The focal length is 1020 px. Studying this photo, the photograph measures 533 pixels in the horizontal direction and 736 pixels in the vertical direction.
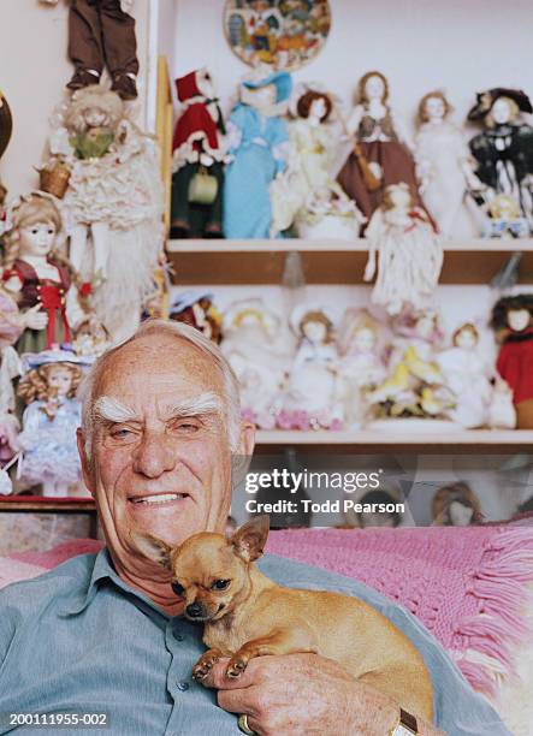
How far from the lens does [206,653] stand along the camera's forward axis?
0.76 m

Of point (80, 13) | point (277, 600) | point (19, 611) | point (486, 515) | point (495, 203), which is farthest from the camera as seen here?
point (495, 203)

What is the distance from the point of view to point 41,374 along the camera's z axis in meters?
1.63

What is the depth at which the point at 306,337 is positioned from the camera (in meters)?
2.36

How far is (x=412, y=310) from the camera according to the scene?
2338mm

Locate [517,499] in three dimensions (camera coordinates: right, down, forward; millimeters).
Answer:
(325, 170, 1313)

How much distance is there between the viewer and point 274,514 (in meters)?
1.14

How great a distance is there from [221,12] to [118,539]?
1926 mm

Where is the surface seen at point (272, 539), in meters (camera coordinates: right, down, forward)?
(0.01, 0.20, 1.18)

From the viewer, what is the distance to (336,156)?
8.00ft

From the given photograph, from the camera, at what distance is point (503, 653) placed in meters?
1.02

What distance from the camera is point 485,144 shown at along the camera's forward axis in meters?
2.39

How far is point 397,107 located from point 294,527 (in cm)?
158

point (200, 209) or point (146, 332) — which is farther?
point (200, 209)

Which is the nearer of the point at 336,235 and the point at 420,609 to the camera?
the point at 420,609

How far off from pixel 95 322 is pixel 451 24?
4.48ft

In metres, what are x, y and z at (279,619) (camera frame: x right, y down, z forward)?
(0.01, 0.19, 0.76)

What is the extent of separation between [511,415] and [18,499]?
49.5 inches

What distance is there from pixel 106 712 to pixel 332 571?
12.2 inches

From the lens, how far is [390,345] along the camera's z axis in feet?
7.78

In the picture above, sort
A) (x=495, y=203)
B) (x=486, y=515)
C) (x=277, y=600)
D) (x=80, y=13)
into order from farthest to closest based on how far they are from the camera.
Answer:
(x=495, y=203), (x=80, y=13), (x=486, y=515), (x=277, y=600)

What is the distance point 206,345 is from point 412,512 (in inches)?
13.0

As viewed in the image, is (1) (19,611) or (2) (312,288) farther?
(2) (312,288)
